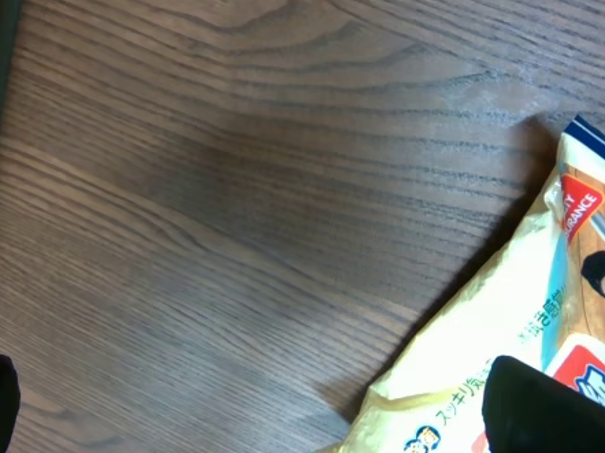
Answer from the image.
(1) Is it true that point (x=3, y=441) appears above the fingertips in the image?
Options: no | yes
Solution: no
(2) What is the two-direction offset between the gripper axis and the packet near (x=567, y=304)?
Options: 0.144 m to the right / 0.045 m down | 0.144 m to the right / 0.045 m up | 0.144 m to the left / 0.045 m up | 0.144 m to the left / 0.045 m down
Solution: 0.144 m to the right / 0.045 m down
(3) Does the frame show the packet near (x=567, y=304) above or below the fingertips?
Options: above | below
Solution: above
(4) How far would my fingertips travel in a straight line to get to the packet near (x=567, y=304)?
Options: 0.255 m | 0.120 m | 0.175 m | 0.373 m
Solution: 0.175 m
